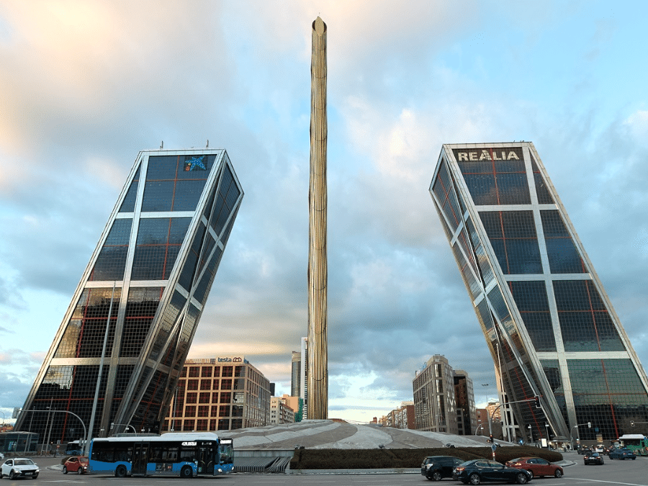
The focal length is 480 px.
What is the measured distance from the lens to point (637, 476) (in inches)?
1056

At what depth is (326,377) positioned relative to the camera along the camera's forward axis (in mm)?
60574

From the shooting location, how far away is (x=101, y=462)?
32.8 m

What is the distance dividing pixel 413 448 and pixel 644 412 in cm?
6097

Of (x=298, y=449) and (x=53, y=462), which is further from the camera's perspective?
(x=53, y=462)

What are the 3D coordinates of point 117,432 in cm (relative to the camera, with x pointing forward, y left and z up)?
(7855, 3323, -3050)

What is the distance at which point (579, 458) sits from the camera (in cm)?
5415

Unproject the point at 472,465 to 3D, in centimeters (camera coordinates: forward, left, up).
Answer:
(2626, -811, -1210)

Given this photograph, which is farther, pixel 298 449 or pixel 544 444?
pixel 544 444

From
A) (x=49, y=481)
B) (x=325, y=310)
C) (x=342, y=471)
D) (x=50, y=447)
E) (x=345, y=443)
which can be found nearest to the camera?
(x=49, y=481)

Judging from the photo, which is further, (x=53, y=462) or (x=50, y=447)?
(x=50, y=447)

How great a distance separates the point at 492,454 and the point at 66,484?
3005cm

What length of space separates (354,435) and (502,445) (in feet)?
48.8

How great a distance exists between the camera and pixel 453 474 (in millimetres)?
27922

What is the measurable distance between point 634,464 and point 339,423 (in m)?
26.9

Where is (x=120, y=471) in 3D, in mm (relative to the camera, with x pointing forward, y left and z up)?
(32263, 13459, -15104)

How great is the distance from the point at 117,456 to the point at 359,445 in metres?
18.8

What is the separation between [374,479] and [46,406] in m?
72.4

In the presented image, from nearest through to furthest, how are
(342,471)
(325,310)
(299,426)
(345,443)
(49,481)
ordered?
(49,481)
(342,471)
(345,443)
(299,426)
(325,310)

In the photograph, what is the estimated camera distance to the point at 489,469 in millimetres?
26042

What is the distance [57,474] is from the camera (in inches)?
1375

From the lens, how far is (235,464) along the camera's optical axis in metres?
38.0

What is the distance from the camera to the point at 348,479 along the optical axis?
94.9 ft
